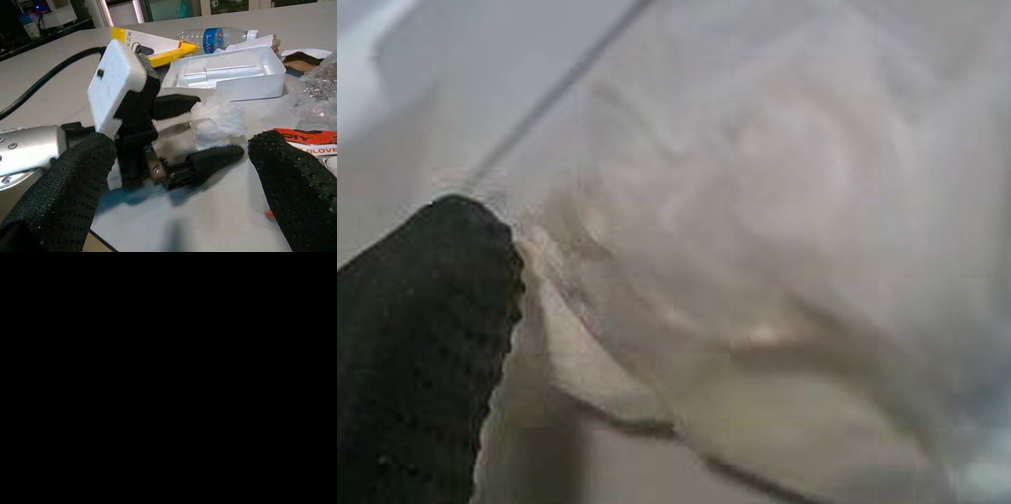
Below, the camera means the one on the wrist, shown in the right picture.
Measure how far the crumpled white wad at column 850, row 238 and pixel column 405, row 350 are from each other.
36 mm
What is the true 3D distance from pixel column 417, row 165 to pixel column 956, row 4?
90 mm
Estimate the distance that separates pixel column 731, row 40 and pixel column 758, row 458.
39 mm
